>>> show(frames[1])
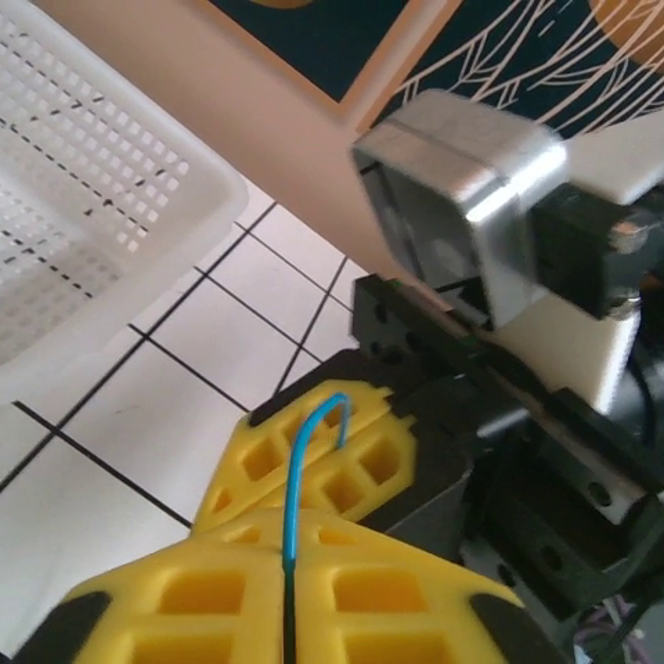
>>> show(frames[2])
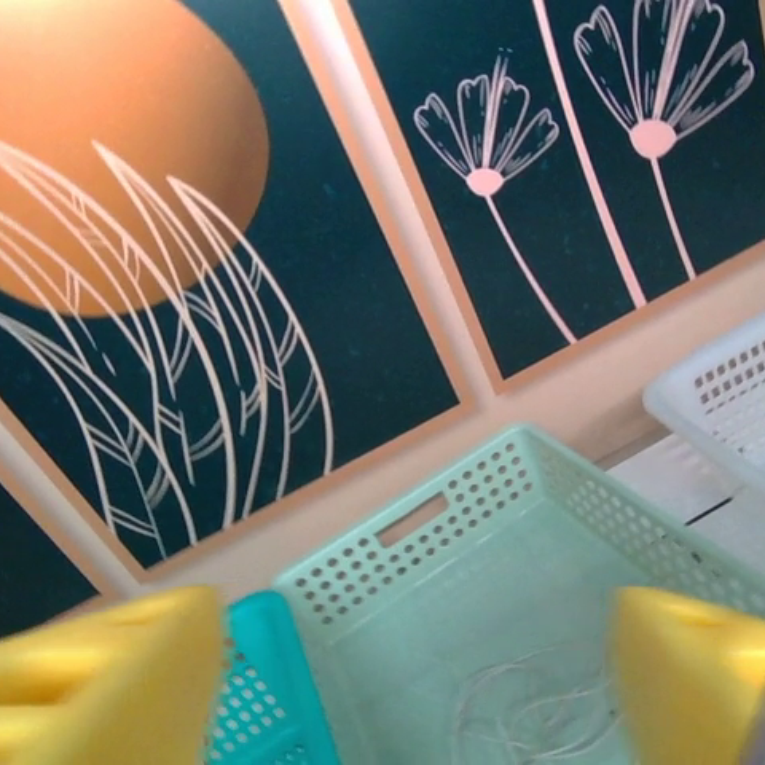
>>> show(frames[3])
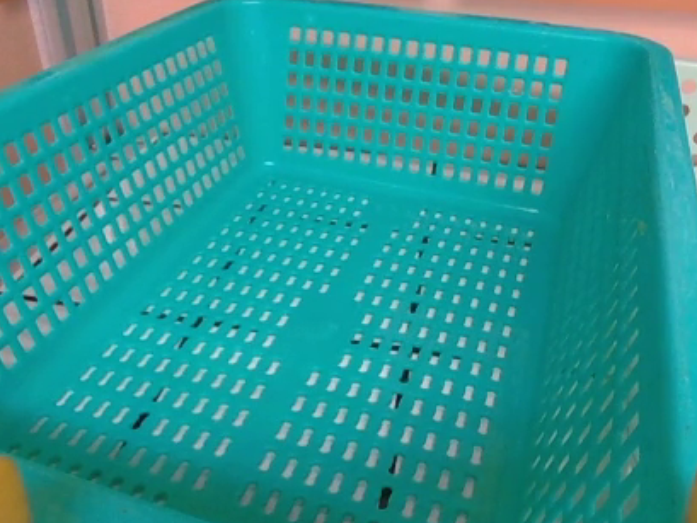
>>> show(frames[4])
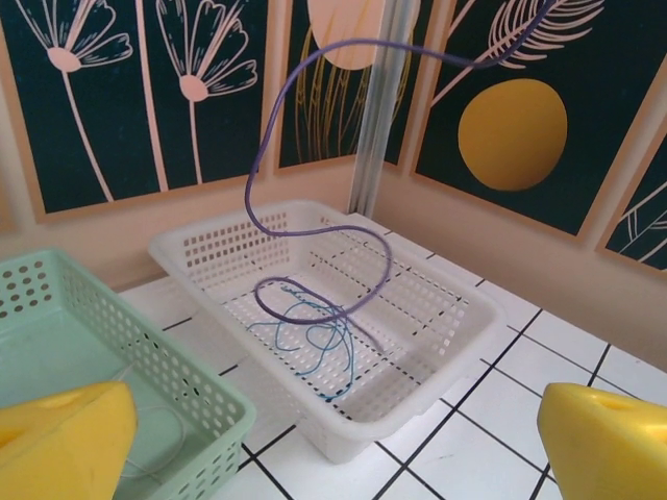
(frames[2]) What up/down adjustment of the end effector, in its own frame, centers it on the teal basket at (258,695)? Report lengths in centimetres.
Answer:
To line the gripper up with the teal basket at (258,695) in its own frame, it must move 34.3 cm down.
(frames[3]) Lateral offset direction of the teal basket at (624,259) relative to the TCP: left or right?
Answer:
Relative to my fingers, the teal basket at (624,259) is on my right.
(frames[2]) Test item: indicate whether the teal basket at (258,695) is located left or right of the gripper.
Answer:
Relative to my fingers, the teal basket at (258,695) is on my left.
